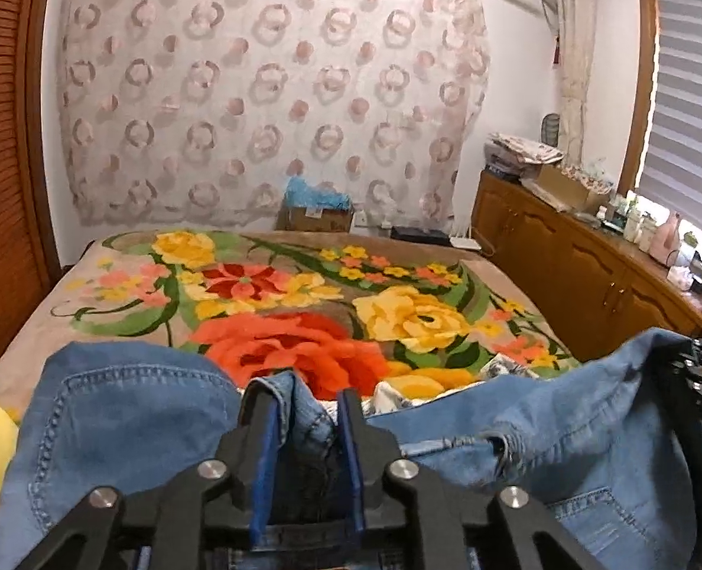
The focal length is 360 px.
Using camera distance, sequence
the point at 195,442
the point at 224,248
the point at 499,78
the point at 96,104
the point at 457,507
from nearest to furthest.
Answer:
1. the point at 457,507
2. the point at 195,442
3. the point at 224,248
4. the point at 96,104
5. the point at 499,78

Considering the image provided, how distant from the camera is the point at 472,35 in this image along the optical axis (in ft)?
5.29

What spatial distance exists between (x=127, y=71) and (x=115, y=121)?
26.7cm

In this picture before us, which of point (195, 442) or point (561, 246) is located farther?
point (561, 246)

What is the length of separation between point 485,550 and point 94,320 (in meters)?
0.84

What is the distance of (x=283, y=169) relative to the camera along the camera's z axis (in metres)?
1.81

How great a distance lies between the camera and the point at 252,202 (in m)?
1.85

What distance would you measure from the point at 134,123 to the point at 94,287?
1138 millimetres

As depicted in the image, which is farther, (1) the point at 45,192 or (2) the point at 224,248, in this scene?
(1) the point at 45,192

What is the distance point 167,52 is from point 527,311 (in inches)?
74.26

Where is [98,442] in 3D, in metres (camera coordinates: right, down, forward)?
(-0.149, 0.093, 0.163)

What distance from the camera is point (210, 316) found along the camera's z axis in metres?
0.82

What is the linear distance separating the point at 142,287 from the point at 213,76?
1.21m

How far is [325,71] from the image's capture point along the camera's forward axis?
1601mm

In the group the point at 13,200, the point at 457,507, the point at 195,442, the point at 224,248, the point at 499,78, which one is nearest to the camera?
the point at 457,507

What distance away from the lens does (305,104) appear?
5.472 feet

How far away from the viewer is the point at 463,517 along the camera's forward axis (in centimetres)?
6.2

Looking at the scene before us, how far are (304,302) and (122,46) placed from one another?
1.58 metres

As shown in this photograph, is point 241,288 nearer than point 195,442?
No

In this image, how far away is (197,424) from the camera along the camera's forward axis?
0.621ft

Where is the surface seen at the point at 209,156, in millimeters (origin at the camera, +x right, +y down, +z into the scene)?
(-698, -663, 1658)

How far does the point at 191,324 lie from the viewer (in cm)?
77.7

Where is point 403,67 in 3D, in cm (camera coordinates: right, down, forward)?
(30.2, -114.1, 165.5)
